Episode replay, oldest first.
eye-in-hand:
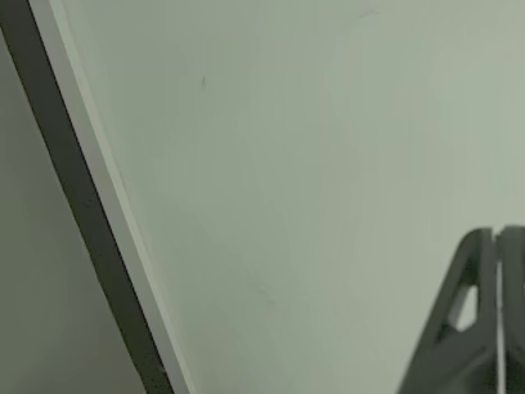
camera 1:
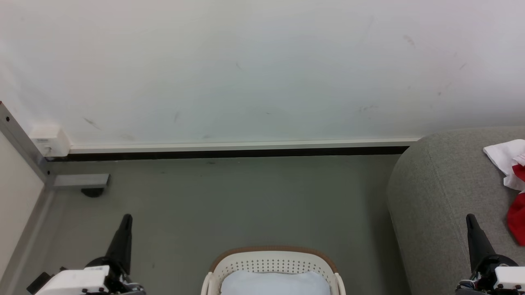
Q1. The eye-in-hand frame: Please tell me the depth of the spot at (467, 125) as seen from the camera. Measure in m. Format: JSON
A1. {"value_m": 0.64}

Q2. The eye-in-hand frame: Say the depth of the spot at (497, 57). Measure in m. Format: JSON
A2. {"value_m": 0.60}

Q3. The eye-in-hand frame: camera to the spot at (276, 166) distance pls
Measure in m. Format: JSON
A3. {"value_m": 0.75}

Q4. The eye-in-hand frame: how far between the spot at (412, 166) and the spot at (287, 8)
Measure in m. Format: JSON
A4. {"value_m": 0.21}

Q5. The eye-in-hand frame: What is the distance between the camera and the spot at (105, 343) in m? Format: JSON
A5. {"value_m": 0.94}

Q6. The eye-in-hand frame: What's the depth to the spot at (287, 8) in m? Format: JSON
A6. {"value_m": 0.65}

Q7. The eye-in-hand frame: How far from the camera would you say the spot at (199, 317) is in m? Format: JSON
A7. {"value_m": 0.92}

